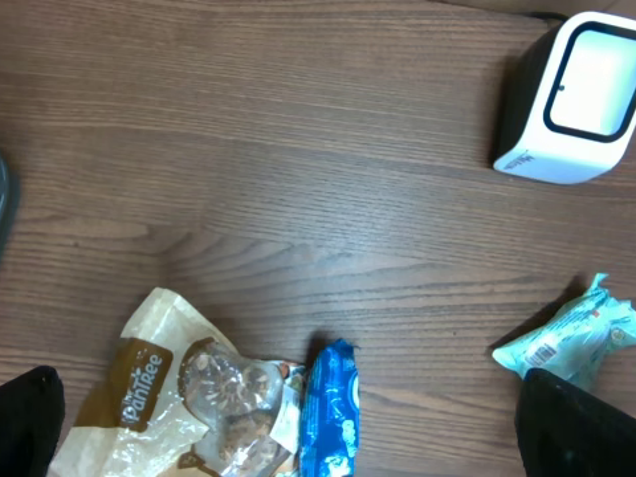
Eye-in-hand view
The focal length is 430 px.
### Determine whether the blue Oreo pack at x=330, y=408 is within 160 mm of the end-effector fingertips. Answer yes or no.
No.

### Based on this wrist cam shot, is the packet at x=595, y=326 left of where the TCP is now? Answer yes or no.
No.

